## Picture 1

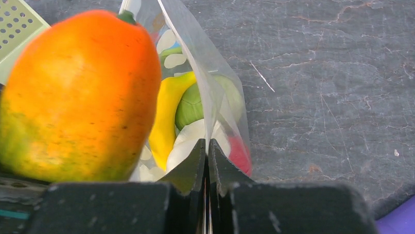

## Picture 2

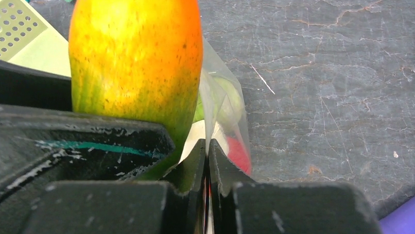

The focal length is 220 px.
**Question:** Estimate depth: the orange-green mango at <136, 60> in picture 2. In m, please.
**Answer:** 0.076 m, roughly.

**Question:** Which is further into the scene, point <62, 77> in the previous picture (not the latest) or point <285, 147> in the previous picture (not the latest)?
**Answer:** The more distant is point <285, 147> in the previous picture (not the latest).

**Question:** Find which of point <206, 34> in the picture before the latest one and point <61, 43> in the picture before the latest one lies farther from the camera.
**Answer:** It's point <206, 34> in the picture before the latest one.

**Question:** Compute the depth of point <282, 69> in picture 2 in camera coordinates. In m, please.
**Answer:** 0.382 m.

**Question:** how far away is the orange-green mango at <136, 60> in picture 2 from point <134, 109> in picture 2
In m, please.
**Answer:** Approximately 0.017 m.

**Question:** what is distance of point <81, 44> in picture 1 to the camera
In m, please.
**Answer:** Around 0.074 m.

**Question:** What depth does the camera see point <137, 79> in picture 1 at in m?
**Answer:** The depth is 0.084 m.

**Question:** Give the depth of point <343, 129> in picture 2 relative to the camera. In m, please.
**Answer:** Approximately 0.346 m.

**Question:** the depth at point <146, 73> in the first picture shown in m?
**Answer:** The camera is 0.087 m from point <146, 73> in the first picture shown.

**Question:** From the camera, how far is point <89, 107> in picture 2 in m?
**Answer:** It's about 0.081 m away.

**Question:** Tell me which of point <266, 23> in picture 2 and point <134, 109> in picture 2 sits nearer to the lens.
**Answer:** Point <134, 109> in picture 2 is closer to the camera.

